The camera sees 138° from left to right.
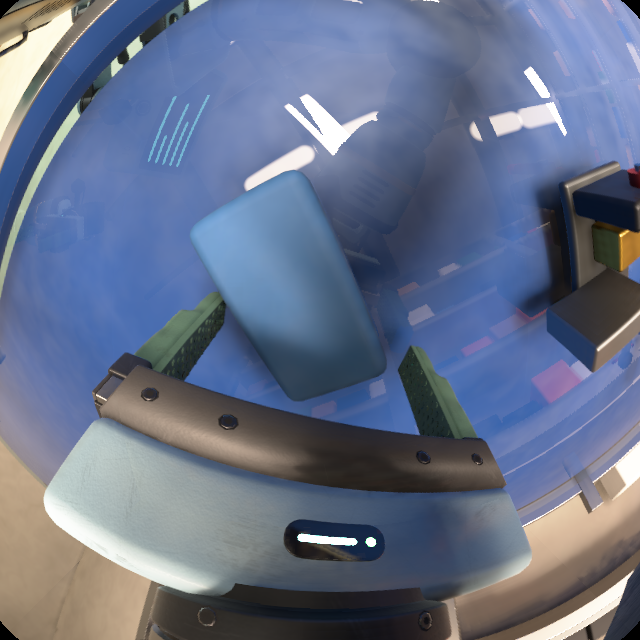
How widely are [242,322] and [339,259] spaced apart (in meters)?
0.058

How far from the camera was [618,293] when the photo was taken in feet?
0.320

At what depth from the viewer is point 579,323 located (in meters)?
0.110

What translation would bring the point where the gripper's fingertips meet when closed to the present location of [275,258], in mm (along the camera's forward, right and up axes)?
(-37, -19, 36)

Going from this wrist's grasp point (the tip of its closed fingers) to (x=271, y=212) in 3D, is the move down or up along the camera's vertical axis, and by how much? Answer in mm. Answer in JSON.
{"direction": "up", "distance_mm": 55}

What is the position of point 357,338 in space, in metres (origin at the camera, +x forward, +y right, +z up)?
(0.133, 0.019, -0.009)

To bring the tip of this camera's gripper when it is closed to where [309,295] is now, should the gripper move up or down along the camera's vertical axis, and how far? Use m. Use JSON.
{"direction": "up", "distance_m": 0.020}

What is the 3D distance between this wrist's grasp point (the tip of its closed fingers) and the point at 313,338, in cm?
1.9

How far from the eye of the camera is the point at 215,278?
0.121 meters

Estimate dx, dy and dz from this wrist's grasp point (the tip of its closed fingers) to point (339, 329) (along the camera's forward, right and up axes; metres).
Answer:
(-0.022, 0.011, 0.004)

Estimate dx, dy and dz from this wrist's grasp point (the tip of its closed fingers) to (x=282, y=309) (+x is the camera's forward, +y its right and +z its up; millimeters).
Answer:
(-26, -17, 14)

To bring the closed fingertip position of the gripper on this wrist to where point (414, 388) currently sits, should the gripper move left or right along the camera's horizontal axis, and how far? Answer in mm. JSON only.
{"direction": "right", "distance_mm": 52}

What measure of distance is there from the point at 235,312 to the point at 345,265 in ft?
0.194

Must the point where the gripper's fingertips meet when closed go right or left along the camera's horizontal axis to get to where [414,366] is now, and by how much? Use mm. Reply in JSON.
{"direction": "right", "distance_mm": 54}

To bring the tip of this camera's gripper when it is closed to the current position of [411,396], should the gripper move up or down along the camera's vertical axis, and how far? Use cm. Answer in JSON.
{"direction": "down", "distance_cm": 3.3}

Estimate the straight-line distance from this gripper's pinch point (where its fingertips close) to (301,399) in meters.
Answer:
0.040

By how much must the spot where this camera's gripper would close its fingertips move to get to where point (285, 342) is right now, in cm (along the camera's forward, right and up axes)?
(-1.7, -1.7, -0.3)

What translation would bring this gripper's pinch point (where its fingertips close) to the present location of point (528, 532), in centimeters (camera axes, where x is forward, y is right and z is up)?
(51.3, 97.4, -98.3)

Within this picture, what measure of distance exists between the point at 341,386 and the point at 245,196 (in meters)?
0.112

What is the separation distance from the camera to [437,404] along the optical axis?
108 mm
